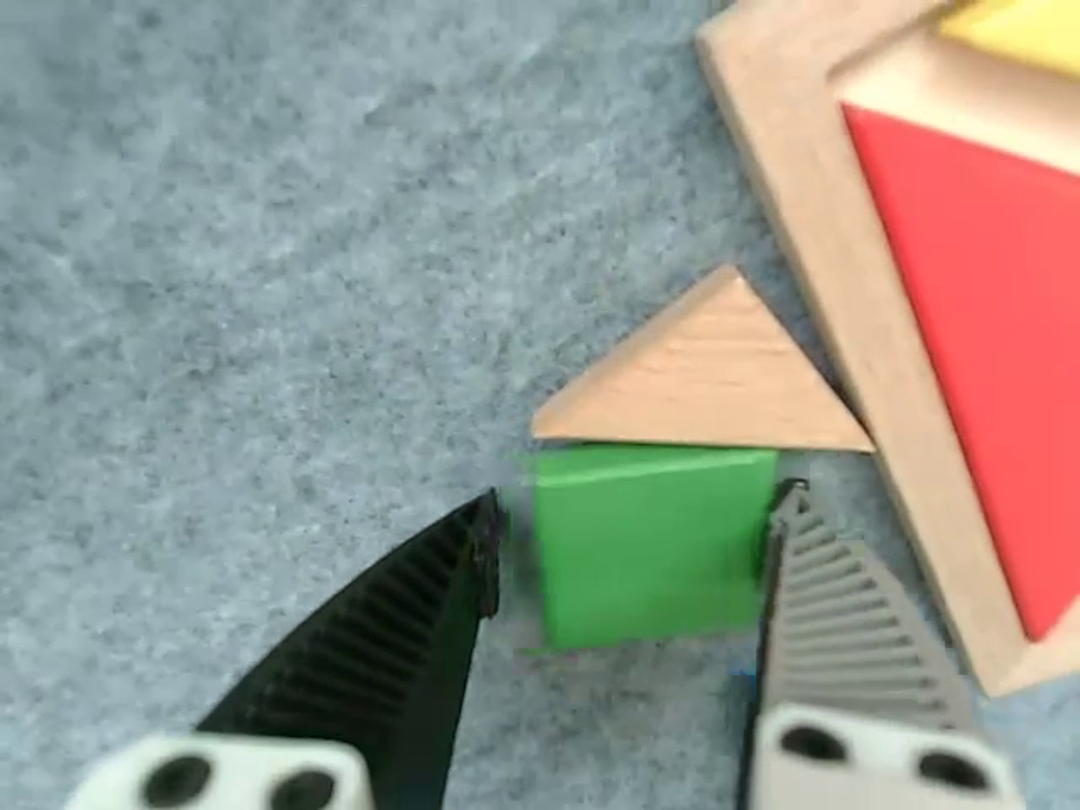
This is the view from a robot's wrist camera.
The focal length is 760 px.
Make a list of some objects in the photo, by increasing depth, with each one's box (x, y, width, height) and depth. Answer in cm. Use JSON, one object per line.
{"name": "red block", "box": [845, 106, 235, 534], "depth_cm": 9.2}
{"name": "wooden triangle block", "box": [532, 267, 340, 185], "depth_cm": 9.9}

